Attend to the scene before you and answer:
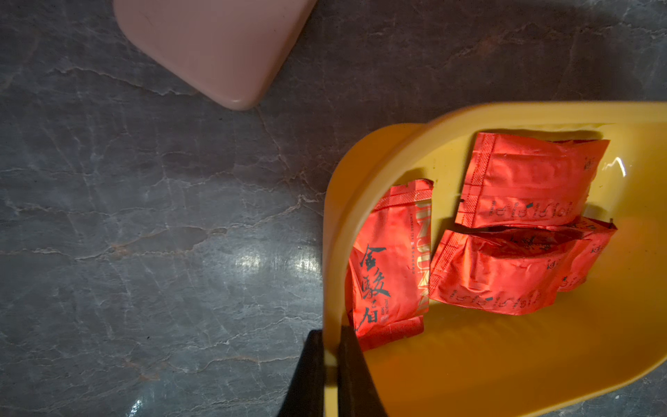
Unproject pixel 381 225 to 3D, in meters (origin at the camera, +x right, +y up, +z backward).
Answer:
(0.027, -0.010, -0.126)

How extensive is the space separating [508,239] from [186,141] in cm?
20.9

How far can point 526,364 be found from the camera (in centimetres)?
16.0

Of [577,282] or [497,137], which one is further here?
[577,282]

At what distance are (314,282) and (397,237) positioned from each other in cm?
7.5

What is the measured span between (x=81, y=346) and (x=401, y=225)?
23.4 cm

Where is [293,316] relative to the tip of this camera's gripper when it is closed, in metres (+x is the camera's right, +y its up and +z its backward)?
(-0.030, -0.029, -0.085)

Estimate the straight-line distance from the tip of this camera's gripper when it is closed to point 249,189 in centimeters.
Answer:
9.9

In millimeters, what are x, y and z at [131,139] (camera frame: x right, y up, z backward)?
(-117, 37, -136)

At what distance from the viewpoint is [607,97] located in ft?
0.54

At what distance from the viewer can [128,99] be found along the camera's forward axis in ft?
0.43

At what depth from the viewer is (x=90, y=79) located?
4.99 inches

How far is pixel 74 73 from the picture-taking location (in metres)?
0.12

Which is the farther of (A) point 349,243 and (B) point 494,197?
(B) point 494,197

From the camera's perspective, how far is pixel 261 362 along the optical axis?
18.7 centimetres

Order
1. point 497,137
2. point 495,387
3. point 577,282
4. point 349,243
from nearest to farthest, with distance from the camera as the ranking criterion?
point 349,243, point 497,137, point 495,387, point 577,282

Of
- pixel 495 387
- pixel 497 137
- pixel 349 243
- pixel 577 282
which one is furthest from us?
pixel 577 282

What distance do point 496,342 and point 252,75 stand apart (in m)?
0.23

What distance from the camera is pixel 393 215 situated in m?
0.13

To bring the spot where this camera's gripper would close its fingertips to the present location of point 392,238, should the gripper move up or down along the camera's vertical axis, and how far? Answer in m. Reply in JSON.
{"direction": "up", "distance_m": 0.034}

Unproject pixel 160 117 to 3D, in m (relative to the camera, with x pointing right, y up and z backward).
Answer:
(-0.099, 0.049, -0.135)

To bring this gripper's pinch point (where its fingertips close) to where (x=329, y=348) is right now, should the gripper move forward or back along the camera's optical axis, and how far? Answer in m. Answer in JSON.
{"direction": "back", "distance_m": 0.018}

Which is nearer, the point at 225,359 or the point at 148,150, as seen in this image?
the point at 148,150

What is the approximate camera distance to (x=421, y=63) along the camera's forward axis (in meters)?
0.15

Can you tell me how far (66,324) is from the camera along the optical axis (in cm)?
15.9

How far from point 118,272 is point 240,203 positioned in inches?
3.66

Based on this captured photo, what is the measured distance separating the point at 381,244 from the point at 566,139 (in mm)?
128
